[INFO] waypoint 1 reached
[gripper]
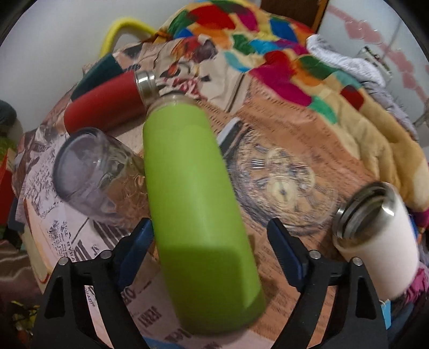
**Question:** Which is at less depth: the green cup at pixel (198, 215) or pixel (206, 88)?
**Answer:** the green cup at pixel (198, 215)

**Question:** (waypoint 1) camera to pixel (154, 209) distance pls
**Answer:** ~4.2 inches

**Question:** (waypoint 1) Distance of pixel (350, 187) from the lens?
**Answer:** ~9.2 inches

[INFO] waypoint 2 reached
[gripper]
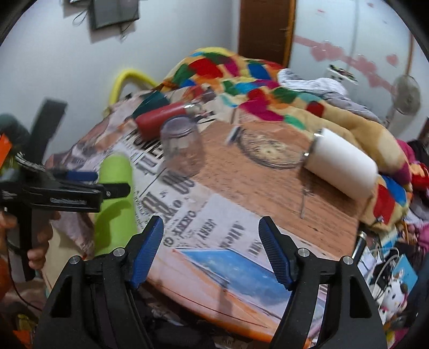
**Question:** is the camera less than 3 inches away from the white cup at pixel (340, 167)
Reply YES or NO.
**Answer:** NO

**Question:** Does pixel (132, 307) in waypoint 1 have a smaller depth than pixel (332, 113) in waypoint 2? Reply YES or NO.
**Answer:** YES

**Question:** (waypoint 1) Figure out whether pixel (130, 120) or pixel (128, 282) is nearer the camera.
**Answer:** pixel (128, 282)

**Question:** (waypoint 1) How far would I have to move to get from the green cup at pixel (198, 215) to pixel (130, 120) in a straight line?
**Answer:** ~6.3 inches

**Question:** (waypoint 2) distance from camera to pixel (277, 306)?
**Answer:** ~5.9 inches

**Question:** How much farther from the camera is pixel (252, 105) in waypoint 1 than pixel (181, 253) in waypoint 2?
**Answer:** 4.3 inches

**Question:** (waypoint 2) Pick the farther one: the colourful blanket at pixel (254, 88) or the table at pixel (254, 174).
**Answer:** the colourful blanket

